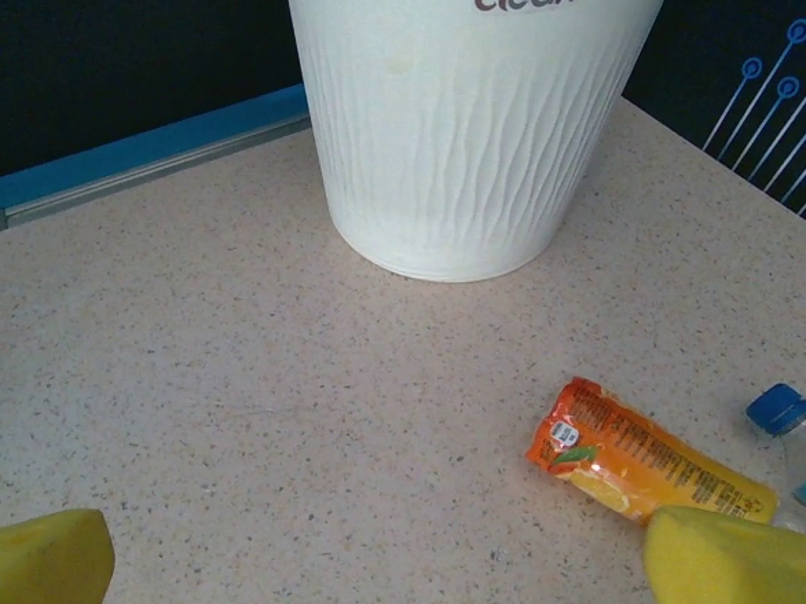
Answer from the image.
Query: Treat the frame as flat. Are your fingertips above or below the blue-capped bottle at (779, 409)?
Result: below
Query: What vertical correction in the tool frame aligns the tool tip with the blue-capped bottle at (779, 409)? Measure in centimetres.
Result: down: 12 centimetres
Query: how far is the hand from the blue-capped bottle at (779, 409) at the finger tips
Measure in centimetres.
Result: 35 centimetres
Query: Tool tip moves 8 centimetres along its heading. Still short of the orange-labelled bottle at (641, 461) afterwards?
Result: yes
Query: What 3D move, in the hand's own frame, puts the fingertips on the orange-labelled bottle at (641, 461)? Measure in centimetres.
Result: right: 15 centimetres, down: 12 centimetres, forward: 17 centimetres
